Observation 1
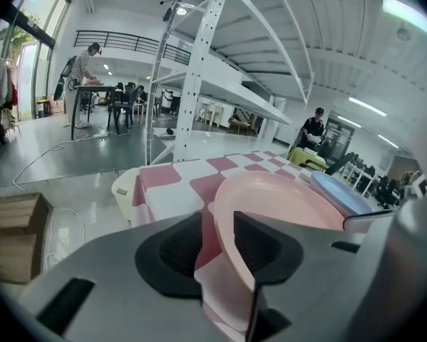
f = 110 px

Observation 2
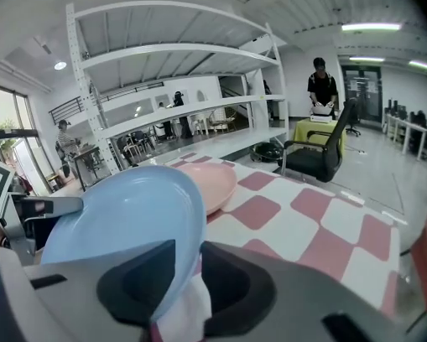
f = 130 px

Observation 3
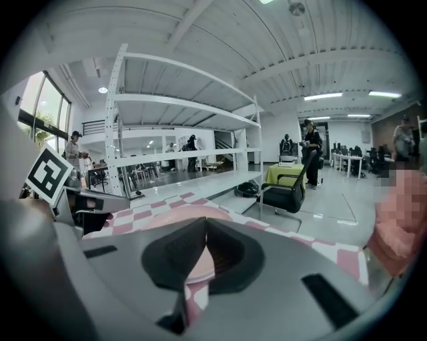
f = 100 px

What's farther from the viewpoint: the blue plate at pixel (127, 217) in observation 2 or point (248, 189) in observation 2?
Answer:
Ranking the blue plate at pixel (127, 217) in observation 2 and point (248, 189) in observation 2 by depth, the farther comes out as point (248, 189) in observation 2.
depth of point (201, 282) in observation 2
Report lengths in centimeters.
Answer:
The estimated depth of point (201, 282) in observation 2 from the camera is 12.4 cm.
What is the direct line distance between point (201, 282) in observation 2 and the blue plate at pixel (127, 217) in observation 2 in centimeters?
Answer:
The real-world distance between point (201, 282) in observation 2 and the blue plate at pixel (127, 217) in observation 2 is approximately 13.3 cm.
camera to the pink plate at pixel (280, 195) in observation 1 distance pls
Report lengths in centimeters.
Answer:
The scene depth at the pink plate at pixel (280, 195) in observation 1 is 18.4 cm.
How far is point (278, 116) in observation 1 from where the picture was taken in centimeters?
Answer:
Relative to the camera, point (278, 116) in observation 1 sits at a depth of 79.6 cm.
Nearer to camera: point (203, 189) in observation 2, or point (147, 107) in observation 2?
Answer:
In the comparison between point (203, 189) in observation 2 and point (147, 107) in observation 2, the closer to the camera is point (203, 189) in observation 2.
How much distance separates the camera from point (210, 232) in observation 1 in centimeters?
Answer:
From the lens, point (210, 232) in observation 1 is about 13.5 cm away.
